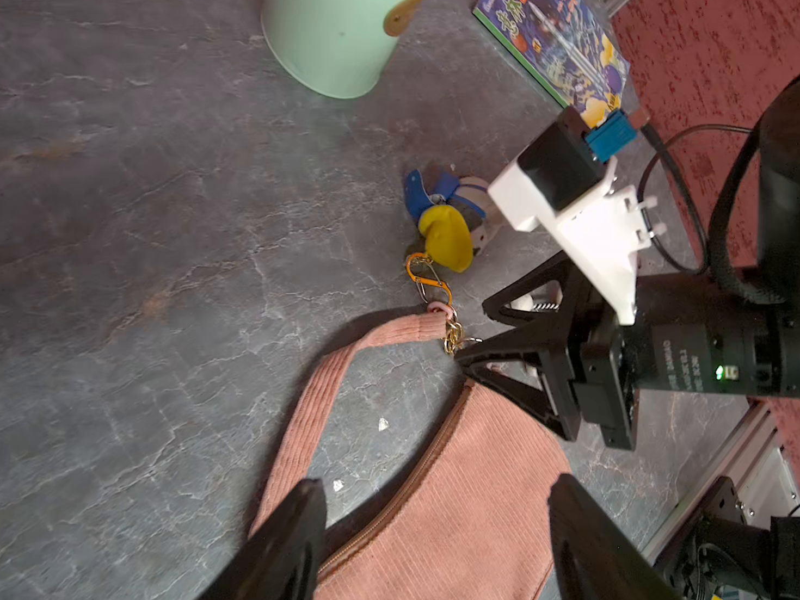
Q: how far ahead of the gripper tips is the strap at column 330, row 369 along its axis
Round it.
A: 14 cm
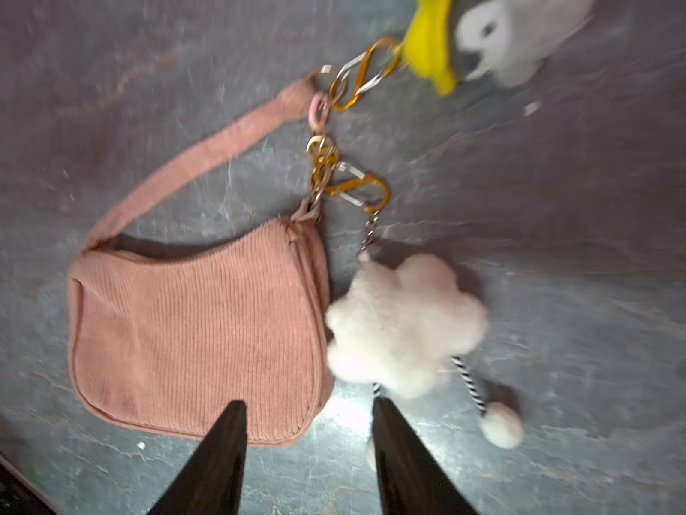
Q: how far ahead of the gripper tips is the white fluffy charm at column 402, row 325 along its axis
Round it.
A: 6 cm
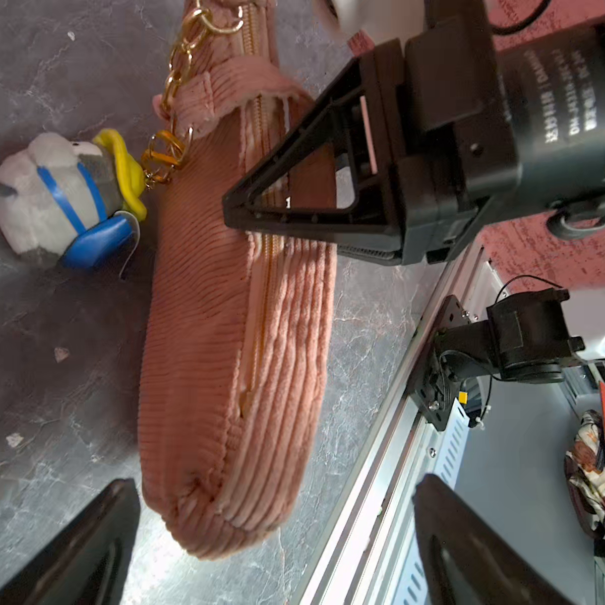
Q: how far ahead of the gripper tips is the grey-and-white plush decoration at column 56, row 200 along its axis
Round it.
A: 13 cm
